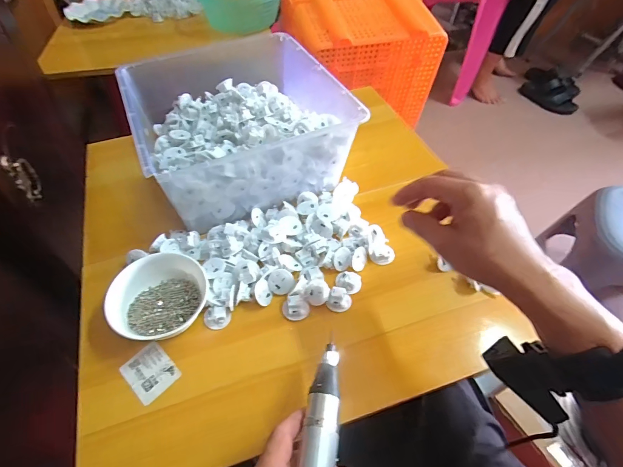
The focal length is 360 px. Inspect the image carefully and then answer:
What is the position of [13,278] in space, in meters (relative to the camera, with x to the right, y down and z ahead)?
(-0.476, 0.071, 0.532)

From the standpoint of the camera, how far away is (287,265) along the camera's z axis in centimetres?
47.5

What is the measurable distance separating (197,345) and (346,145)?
1.111ft

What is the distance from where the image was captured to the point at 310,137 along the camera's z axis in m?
0.485

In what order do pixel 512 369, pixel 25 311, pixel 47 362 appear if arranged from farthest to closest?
pixel 47 362
pixel 25 311
pixel 512 369

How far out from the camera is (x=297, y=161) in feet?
1.636

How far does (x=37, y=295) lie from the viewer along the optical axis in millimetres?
585

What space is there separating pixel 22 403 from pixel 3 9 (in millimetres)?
658

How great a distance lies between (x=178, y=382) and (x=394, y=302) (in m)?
0.288

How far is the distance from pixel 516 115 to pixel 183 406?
1634 millimetres

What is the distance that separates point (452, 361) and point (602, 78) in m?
1.688

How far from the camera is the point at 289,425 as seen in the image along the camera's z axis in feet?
1.061

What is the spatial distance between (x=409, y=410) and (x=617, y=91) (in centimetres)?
176.4

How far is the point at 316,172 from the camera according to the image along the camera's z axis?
0.546 metres

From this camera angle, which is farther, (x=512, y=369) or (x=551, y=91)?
(x=551, y=91)

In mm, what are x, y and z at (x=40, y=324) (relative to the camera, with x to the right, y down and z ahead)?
(-488, 164, 603)

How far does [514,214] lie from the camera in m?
0.320

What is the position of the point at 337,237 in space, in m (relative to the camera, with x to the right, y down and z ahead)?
(0.035, 0.006, 0.518)

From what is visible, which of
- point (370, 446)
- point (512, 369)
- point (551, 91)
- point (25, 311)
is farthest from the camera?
point (551, 91)

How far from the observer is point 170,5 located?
37.66 inches

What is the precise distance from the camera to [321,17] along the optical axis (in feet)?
2.963

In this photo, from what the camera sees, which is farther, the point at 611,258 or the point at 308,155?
the point at 611,258

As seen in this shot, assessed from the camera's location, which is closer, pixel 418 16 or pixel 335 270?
pixel 335 270
